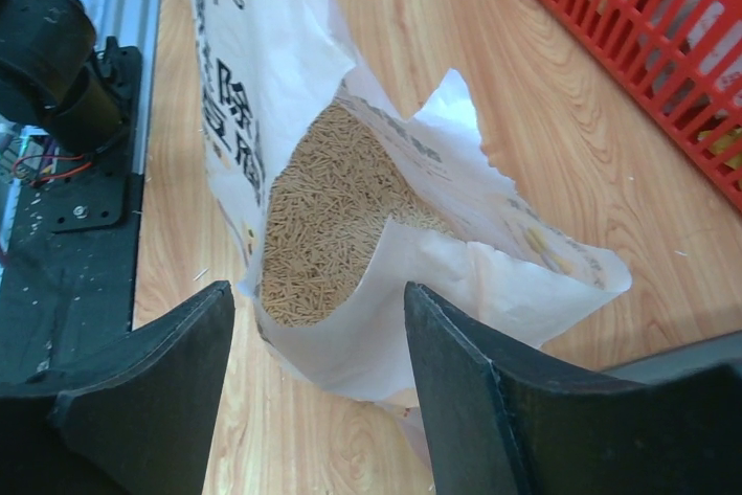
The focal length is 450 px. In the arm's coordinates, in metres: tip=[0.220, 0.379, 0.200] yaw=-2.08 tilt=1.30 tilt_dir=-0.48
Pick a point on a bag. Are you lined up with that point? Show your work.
Bag: pixel (293, 55)
Where the gripper would land if it went straight down: (339, 373)
Error right in the image ≈ 0.008 m (measured parallel to the ground, though from here the point appears left of the landing spot)
Error up in the image ≈ 0.030 m
Image right, in the arm's axes = (cos(yaw), sin(yaw)) = (cos(-2.08), sin(-2.08)) = (-0.487, -0.873)
Image up, in the arm's axes = (-sin(yaw), cos(yaw)) = (0.873, -0.487)
Move = error right · image right + error up · image up = 0.008 · (-0.487, -0.873) + 0.030 · (0.873, -0.487) = (0.022, -0.022) m
New position = tip + move = (0.220, 0.379) + (0.022, -0.022) = (0.242, 0.357) m
Length of the move = √(0.022² + (-0.022)²) = 0.031 m
Lined up (within 0.02 m)? 0.031 ≥ 0.02, so no
